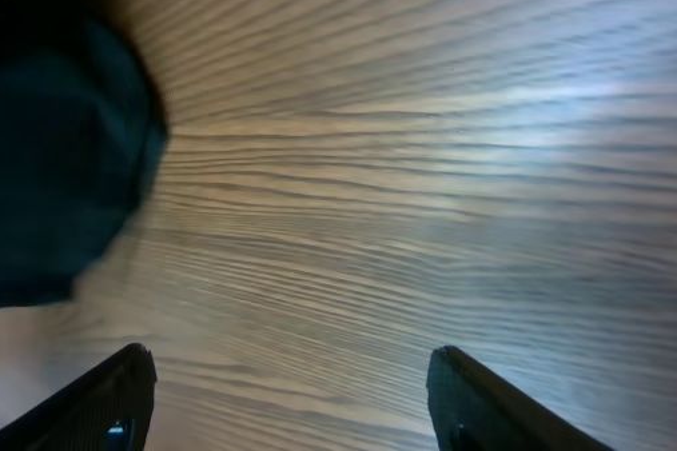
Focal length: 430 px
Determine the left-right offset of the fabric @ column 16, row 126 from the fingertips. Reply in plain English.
The left/right gap between the gripper fingers and the fabric @ column 16, row 126 measures 0.169 meters to the left.
